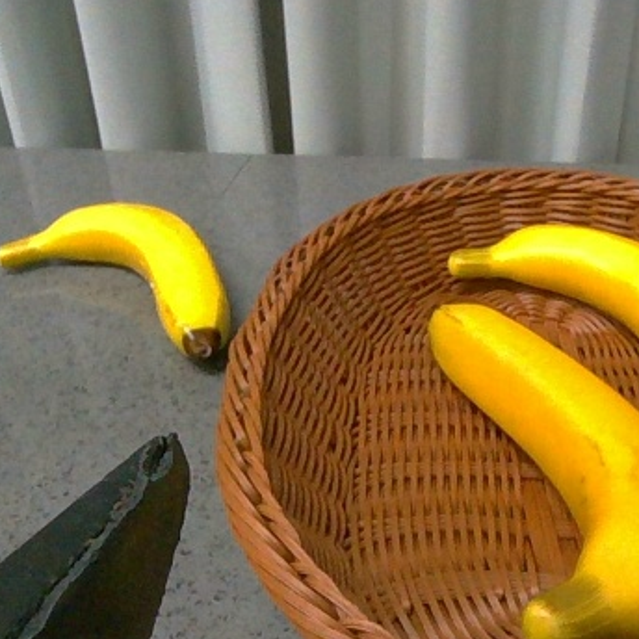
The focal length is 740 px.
Question: How far laterally do the gripper fingers have to travel to be aligned with the wicker basket @ (292, 443), in cm? Round it.
Answer: left 5 cm

Question: how far forward must the claw go to be level with the wicker basket @ (292, 443)
Report lengths in cm. Round it.
Answer: about 13 cm

